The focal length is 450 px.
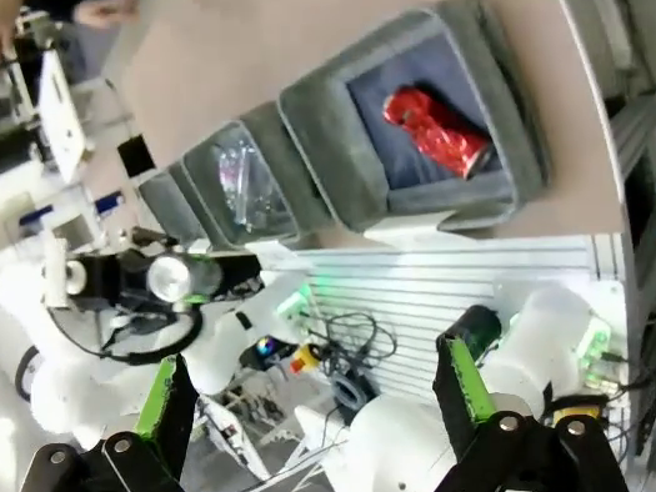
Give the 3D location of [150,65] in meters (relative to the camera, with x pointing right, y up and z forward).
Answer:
(-0.442, 0.460, 1.029)

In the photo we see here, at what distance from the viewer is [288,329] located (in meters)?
1.253

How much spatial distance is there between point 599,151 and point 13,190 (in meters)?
5.868

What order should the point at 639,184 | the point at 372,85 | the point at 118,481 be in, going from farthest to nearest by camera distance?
the point at 639,184 → the point at 372,85 → the point at 118,481

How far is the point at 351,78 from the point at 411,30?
0.427 feet

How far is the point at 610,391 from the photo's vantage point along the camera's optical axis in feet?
1.863

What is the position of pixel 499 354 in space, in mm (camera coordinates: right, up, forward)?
(240, -149, 594)

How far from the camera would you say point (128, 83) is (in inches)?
47.12

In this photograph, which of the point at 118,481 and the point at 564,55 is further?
the point at 564,55

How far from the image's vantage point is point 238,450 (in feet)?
8.266

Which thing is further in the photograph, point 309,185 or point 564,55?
point 309,185

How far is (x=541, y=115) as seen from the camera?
42.3 cm

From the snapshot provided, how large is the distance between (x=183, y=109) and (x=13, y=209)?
4985 mm

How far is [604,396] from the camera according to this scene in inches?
22.43

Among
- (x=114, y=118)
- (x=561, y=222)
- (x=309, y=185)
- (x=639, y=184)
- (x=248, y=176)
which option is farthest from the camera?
(x=114, y=118)

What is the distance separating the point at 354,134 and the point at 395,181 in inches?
3.43

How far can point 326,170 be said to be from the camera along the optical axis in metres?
0.614

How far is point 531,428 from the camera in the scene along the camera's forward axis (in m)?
0.096

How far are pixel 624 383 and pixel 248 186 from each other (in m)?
0.746

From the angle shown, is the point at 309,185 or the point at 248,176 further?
the point at 248,176

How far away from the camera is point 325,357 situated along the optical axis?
129.5 centimetres

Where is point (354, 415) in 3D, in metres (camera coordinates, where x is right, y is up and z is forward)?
(0.082, -0.500, 1.286)

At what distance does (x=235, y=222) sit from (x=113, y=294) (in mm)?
449
